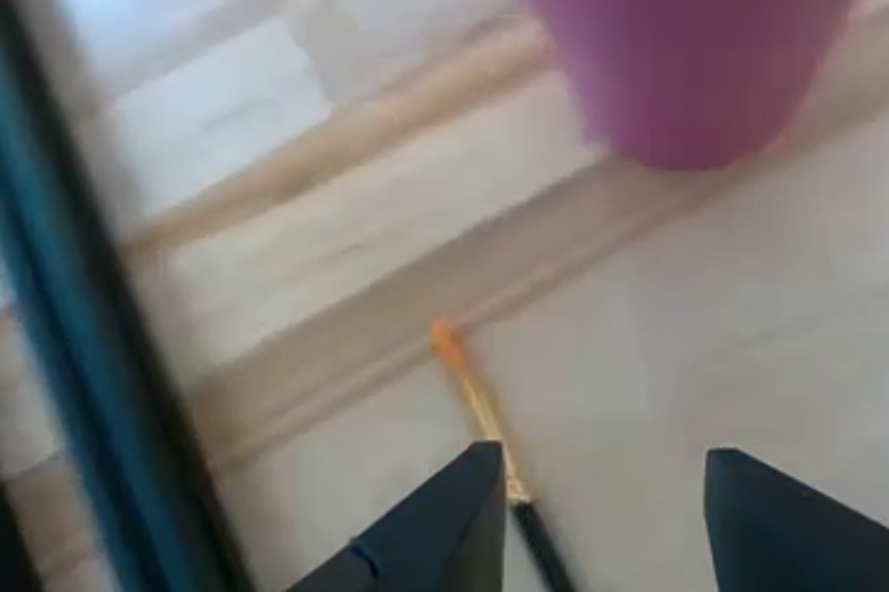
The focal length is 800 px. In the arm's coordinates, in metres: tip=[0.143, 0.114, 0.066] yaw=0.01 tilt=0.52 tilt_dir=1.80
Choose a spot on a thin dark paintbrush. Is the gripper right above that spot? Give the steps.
Thin dark paintbrush: pixel (522, 512)
Spot straight below the gripper: (618, 475)
Gap right in the picture ≈ -0.021 m
Gap up in the picture ≈ -0.009 m
Picture right, in the arm's axes = (cos(yaw), sin(yaw)) = (cos(0.01), sin(0.01)) = (1.000, 0.010)
Picture up, in the arm's axes = (-sin(yaw), cos(yaw)) = (-0.010, 1.000)
Move = gap right × picture right + gap up × picture up = -0.021 × (1.000, 0.010) + (-0.009) × (-0.010, 1.000) = (-0.021, -0.009) m
Target = tip + move = (0.143, 0.114) + (-0.021, -0.009) = (0.122, 0.105) m
Distance to move = √((-0.021)² + (-0.009)²) = 0.023 m
Lined up (within 0.02 m)? 0.023 ≥ 0.02, so no
